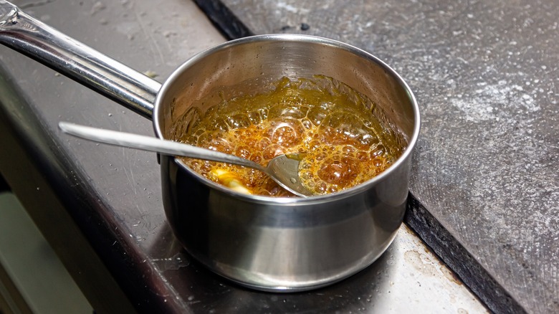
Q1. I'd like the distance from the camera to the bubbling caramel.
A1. 62.4 cm

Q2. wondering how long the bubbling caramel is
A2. 14.9 cm

